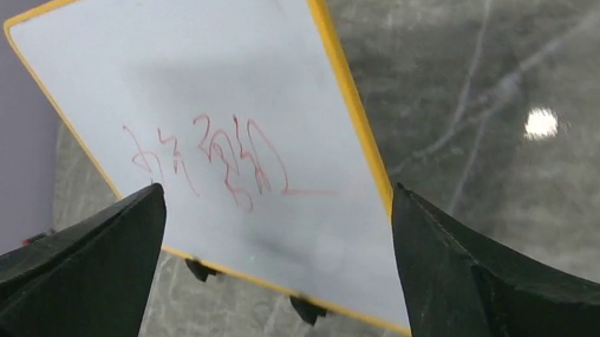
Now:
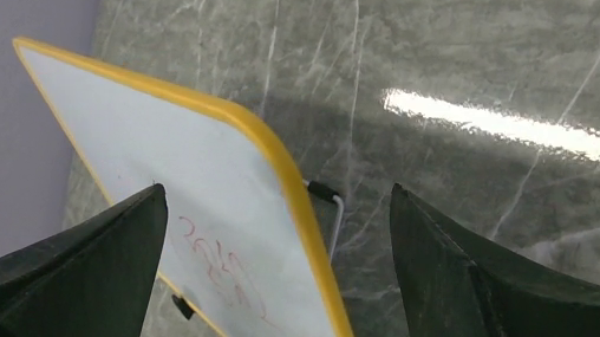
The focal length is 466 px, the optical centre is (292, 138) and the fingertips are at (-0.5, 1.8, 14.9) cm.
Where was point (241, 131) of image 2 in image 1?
out of view
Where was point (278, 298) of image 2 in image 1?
[300, 139]
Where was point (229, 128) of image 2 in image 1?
out of view
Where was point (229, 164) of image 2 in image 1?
out of view
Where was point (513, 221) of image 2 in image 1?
[480, 70]
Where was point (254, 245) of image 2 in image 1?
[276, 82]
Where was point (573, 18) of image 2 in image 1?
out of view
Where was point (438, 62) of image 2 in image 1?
out of view
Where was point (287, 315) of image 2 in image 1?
[310, 154]
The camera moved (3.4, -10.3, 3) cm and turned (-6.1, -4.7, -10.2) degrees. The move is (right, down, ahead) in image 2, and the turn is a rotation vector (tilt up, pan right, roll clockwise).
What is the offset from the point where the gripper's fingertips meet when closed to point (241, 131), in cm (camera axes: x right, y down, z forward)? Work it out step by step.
Same point in image 1: out of view, so can't triangulate
Depth by eye ≈ 15.1 cm
Right of the camera = (x - centre x) * depth / focal length = (241 - 292) * 15.1 / 466 = -1.7 cm
Down from the camera = (y - centre y) * depth / focal length = (131 - 138) * 15.1 / 466 = -0.2 cm
Offset = (right, down, depth) - fingertips = (-1.7, -0.2, 15.1) - (-0.5, 1.8, 14.9) = (-1.2, -2.0, 0.2) cm
Would the fingertips close on that exact spot? no
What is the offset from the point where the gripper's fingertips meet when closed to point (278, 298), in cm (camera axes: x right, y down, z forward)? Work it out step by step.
Same point in image 1: (300, 139)
Lens distortion: small
Corrected for the turn = (300, 139) rotated by (6.1, 4.7, 10.2) degrees = (342, 94)
Shift in y = 94 - 298 = -204 px
Pixels from centre = 94 - 138 = -44 px
Depth = (focal length * move down - pixels from centre * move ahead) / shift = (466 * (-10.3) - (-44) * 3) / (-204) = (-4799.8 - (-132)) / (-204) = -4667.8 / (-204) = 22.9 cm
Right of the camera = (x - centre x) * depth / focal length = (278 - 292) * 22.9 / 466 = -0.7 cm
Down from the camera = (y - centre y) * depth / focal length = (298 - 138) * 22.9 / 466 = 7.9 cm
Offset = (right, down, depth) - fingertips = (-0.7, 7.9, 22.9) - (-0.5, 1.8, 14.9) = (-0.2, 6.1, 8.0) cm
Would the fingertips close on that exact spot? no
